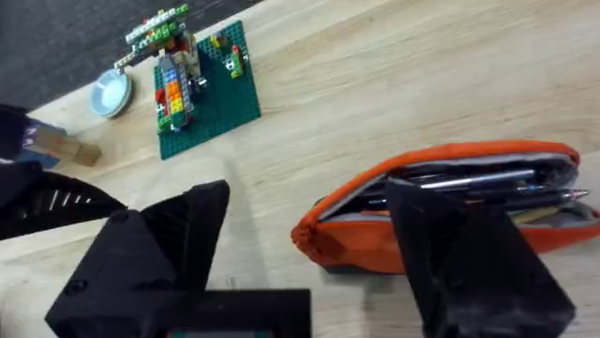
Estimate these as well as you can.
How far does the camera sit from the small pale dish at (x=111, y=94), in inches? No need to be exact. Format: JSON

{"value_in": 22}

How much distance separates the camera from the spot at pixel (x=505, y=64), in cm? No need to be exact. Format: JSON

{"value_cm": 33}

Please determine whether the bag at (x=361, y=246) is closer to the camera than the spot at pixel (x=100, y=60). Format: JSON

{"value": true}

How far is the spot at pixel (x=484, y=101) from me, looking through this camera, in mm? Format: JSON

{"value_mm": 332}

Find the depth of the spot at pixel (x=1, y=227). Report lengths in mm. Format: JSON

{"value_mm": 222}

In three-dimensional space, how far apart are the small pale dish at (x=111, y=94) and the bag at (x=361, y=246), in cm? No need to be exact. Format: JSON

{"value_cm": 49}

